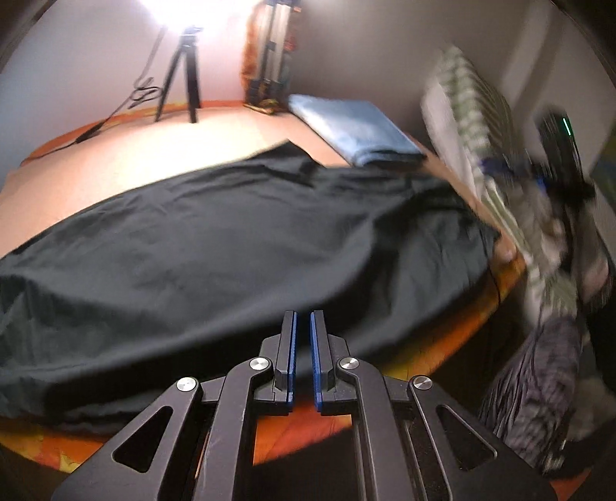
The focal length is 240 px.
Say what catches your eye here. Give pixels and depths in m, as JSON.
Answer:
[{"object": "black pants", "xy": [238, 247], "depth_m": 0.209}, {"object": "tan bed cover", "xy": [161, 154], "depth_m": 0.270}, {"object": "striped green-white cloth", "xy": [473, 116], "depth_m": 0.490}]

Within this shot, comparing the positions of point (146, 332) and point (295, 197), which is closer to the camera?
point (146, 332)

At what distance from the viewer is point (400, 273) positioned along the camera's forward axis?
0.767 ft

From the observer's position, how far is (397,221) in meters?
0.277

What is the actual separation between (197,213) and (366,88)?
2.004 feet

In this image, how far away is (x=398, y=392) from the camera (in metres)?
0.067

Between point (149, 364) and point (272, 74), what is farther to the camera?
point (272, 74)

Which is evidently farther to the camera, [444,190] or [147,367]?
[444,190]

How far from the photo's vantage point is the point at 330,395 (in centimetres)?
6.7

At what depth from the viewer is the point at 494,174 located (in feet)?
1.758

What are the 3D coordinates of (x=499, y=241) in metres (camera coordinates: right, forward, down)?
(0.438, 0.397, -0.038)

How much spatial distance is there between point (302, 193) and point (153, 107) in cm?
42.1

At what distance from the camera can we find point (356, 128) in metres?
0.422

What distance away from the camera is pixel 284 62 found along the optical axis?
1.246ft

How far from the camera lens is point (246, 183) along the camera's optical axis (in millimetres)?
260

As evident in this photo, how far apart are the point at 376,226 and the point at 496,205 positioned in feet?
1.834

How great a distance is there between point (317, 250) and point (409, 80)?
686 mm

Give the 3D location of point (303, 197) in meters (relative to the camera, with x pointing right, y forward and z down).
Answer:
(-0.001, 0.271, -0.071)
